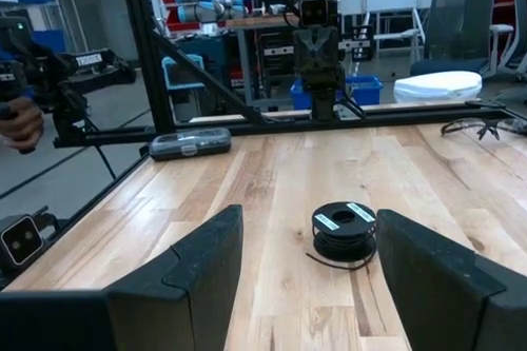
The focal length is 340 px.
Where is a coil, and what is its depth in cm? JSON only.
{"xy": [344, 233], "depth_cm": 33.5}
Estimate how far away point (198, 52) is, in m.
2.406
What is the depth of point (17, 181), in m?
2.596
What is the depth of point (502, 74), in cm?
326.2
